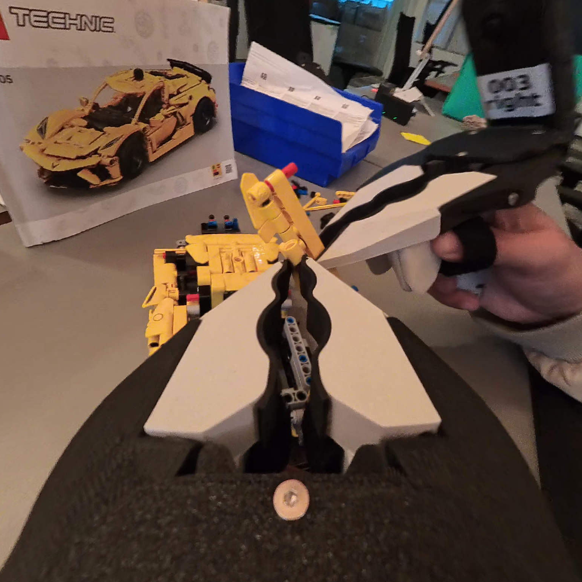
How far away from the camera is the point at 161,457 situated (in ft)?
0.197

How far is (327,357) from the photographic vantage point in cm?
8.1

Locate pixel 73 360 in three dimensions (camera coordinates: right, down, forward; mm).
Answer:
(-150, 49, 215)

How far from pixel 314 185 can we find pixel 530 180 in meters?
0.376

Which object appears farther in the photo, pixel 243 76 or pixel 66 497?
pixel 243 76

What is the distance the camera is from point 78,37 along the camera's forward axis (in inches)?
9.28

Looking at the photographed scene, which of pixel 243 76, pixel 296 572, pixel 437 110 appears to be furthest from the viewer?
pixel 437 110

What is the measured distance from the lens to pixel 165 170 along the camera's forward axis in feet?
1.182

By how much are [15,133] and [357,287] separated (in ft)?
1.032

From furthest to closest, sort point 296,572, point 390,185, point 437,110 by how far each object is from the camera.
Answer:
point 437,110 > point 390,185 > point 296,572

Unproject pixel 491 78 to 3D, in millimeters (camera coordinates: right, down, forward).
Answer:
(119, -125, 174)

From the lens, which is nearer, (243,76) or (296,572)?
(296,572)

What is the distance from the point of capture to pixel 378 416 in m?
0.067

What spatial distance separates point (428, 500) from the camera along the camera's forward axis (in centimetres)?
4.9

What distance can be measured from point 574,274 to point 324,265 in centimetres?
16.8

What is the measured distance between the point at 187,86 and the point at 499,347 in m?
0.433

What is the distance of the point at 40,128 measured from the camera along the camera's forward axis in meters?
0.242

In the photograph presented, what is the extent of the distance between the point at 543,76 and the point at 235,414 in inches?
8.76

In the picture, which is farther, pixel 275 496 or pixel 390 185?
pixel 390 185

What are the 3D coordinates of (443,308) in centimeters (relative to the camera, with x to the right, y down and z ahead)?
(16.8, 2.0, 32.7)

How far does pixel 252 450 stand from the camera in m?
0.173

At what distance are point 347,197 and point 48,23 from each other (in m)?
0.368

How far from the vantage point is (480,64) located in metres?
0.173
